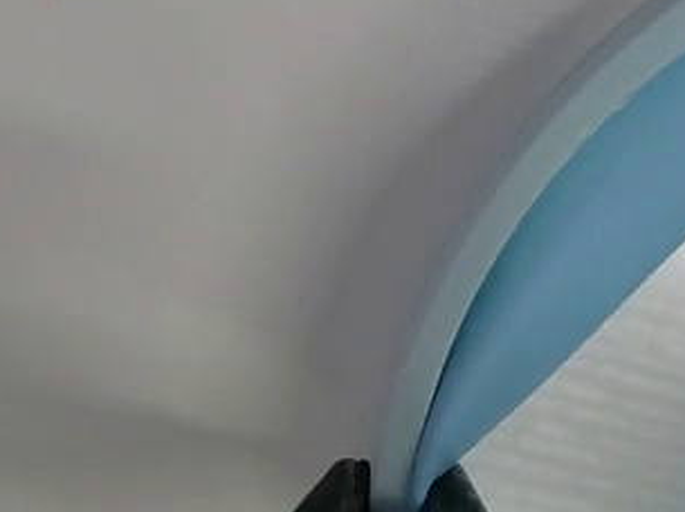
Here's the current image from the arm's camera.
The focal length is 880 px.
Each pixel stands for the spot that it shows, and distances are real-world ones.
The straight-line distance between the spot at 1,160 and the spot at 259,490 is 7.0 cm.
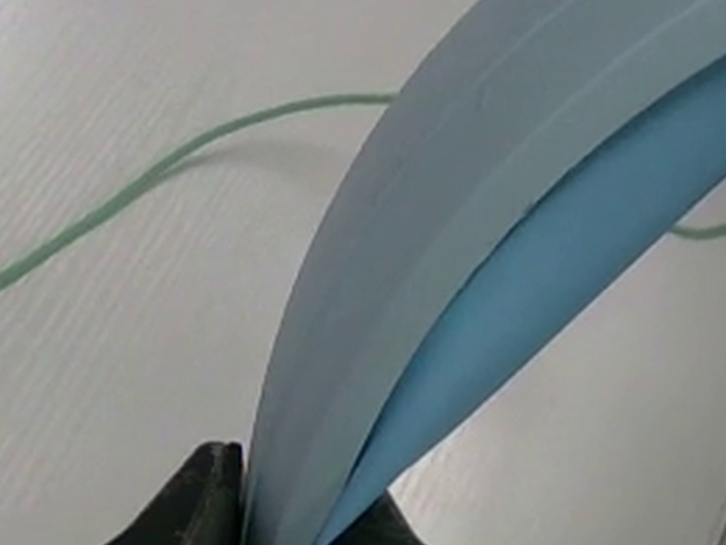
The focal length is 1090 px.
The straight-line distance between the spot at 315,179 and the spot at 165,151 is 5.7 cm.
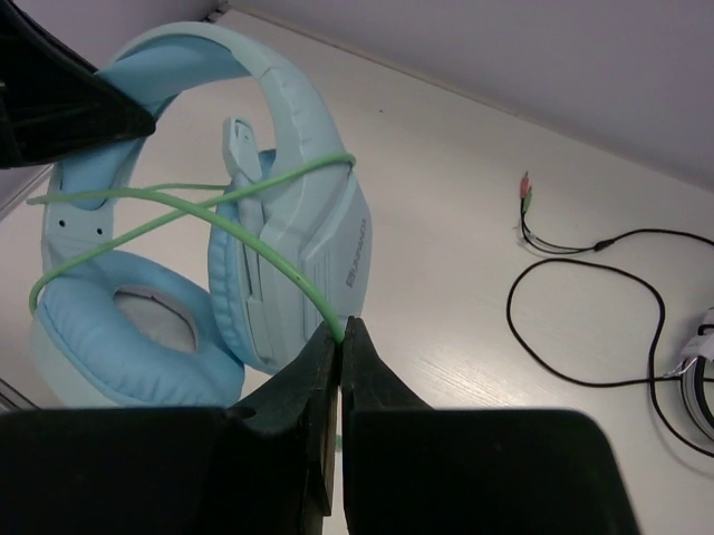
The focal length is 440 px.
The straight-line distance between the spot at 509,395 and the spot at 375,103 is 47.9 cm.
